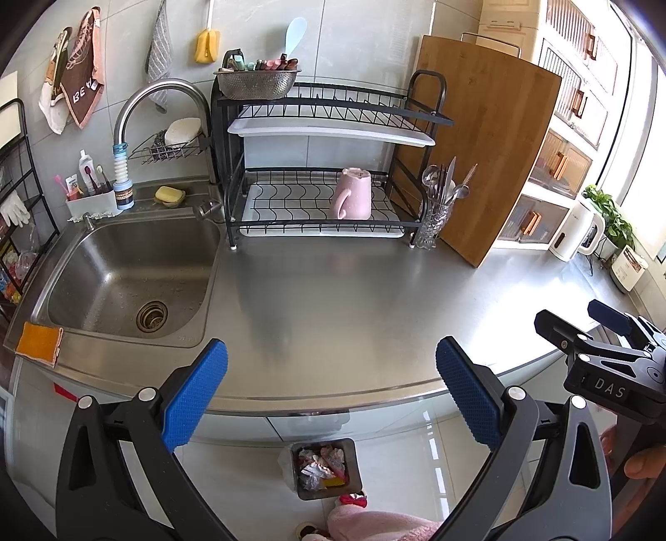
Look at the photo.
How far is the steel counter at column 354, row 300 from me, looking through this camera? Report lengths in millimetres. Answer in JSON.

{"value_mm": 455}

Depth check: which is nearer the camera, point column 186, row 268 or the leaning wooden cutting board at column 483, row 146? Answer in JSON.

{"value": "leaning wooden cutting board at column 483, row 146"}

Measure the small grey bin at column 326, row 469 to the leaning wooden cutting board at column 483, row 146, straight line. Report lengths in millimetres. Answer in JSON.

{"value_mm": 990}

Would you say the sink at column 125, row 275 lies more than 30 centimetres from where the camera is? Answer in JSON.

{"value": true}

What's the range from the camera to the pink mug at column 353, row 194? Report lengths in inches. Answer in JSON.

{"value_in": 20.1}

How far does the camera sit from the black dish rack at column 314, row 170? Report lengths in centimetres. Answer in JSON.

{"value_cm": 65.6}

